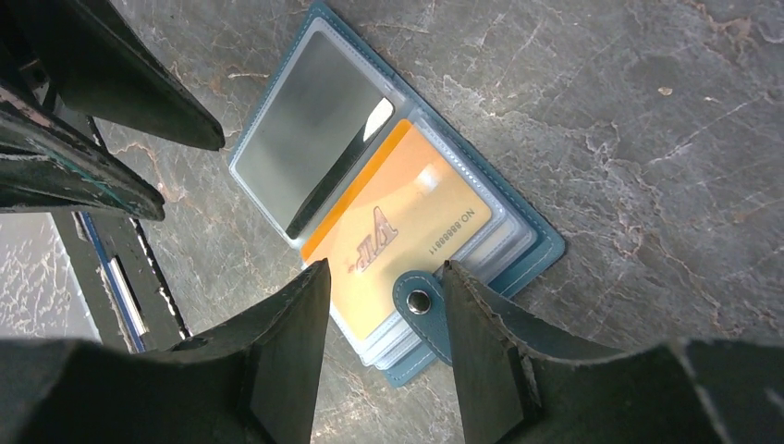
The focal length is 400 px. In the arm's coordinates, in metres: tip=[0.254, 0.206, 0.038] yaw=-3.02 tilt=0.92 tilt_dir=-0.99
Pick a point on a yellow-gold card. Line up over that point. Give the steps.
Yellow-gold card: pixel (407, 215)
Going straight down, the gripper lands at: (405, 261)
Gap right in the picture ≈ 0.001 m
Gap up in the picture ≈ 0.019 m
Picture right, in the arm's axes = (cos(yaw), sin(yaw)) = (cos(-3.02), sin(-3.02)) = (-0.993, -0.121)
Picture up, in the arm's axes = (-sin(yaw), cos(yaw)) = (0.121, -0.993)
Move = gap right * picture right + gap up * picture up = 0.001 * (-0.993, -0.121) + 0.019 * (0.121, -0.993) = (0.001, -0.019) m
New position = tip + move = (0.254, 0.206) + (0.001, -0.019) = (0.255, 0.187) m
Distance to move = sqrt(0.001^2 + (-0.019)^2) = 0.019 m
Lined up to begin with (within 0.02 m)? 0.019 < 0.02, so yes
